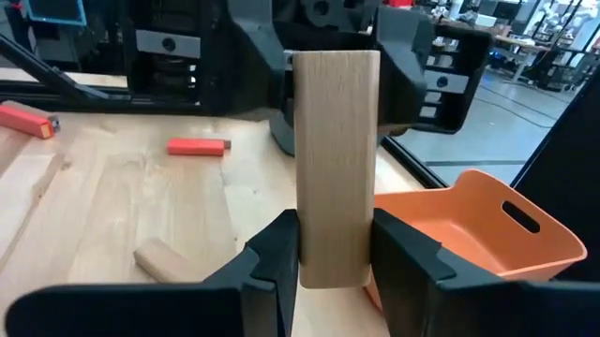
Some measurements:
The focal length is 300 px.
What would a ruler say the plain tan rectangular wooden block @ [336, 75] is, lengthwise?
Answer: ~2.9 inches
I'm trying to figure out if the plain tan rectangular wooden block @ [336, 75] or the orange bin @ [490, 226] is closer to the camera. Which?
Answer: the plain tan rectangular wooden block
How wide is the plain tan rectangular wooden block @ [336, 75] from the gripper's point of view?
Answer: ~0.9 inches
